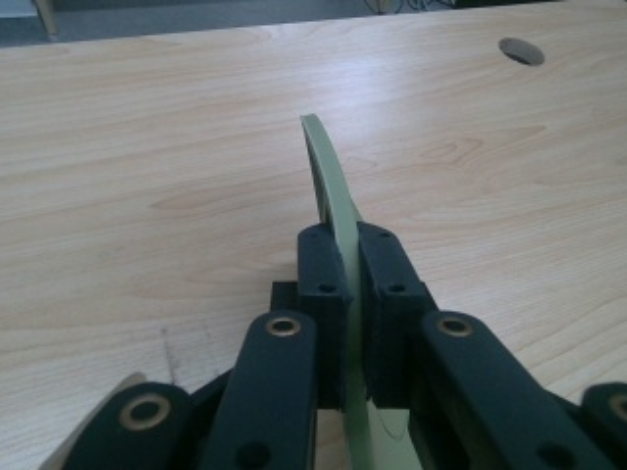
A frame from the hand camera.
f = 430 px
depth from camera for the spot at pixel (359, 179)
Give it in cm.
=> 30 cm or so.
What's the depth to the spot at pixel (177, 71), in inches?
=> 13 in from the camera.
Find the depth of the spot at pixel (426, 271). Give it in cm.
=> Depth: 26 cm.
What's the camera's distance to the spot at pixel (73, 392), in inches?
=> Its depth is about 7 in.
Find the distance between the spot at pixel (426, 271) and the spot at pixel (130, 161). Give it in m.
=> That's roughly 0.20 m.
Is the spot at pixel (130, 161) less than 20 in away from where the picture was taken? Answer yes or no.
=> Yes
